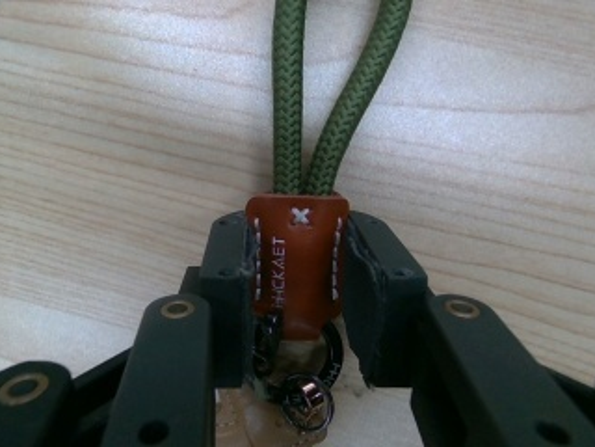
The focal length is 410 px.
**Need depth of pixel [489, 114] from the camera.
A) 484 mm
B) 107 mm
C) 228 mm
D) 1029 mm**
B

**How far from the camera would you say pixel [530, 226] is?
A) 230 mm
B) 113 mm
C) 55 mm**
B

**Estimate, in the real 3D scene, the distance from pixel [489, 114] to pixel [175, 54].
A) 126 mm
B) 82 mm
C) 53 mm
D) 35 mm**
B

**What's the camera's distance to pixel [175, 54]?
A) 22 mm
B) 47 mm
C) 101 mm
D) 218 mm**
C

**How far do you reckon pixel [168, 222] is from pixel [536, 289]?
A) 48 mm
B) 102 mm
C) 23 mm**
B

